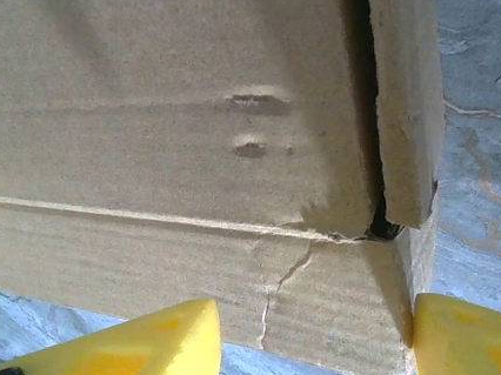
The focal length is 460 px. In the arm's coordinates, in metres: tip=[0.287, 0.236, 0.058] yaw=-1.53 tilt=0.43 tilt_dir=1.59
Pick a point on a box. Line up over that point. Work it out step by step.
Box: pixel (187, 108)
Going straight down, the gripper lands at: (326, 301)
Gap right in the picture ≈ -0.031 m
Gap up in the picture ≈ 0.038 m
Picture right, in the arm's axes = (cos(yaw), sin(yaw)) = (cos(-1.53), sin(-1.53)) = (0.041, -0.999)
Picture up, in the arm's axes = (-sin(yaw), cos(yaw)) = (0.999, 0.041)
Move = gap right × picture right + gap up × picture up = -0.031 × (0.041, -0.999) + 0.038 × (0.999, 0.041) = (0.037, 0.033) m
Goal = tip + move = (0.287, 0.236) + (0.037, 0.033) = (0.324, 0.269) m
Distance to move = √(0.037² + 0.033²) = 0.050 m
Lined up before the move (within 0.02 m)? 0.050 ≥ 0.02, so no
